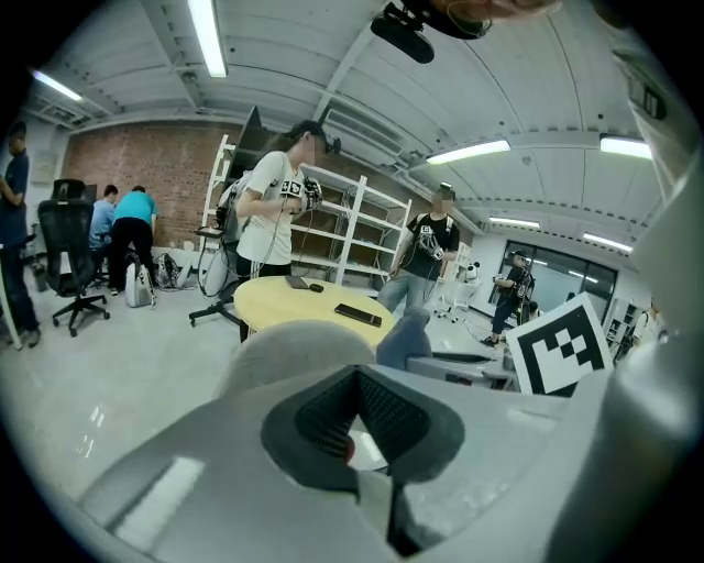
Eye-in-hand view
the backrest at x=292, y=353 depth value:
26 centimeters
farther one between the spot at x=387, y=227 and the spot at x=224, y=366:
The spot at x=387, y=227
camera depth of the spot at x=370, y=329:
49 centimeters
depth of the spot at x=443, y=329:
241 centimeters
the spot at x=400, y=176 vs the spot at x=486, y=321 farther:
The spot at x=486, y=321
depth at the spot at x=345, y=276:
303 centimeters
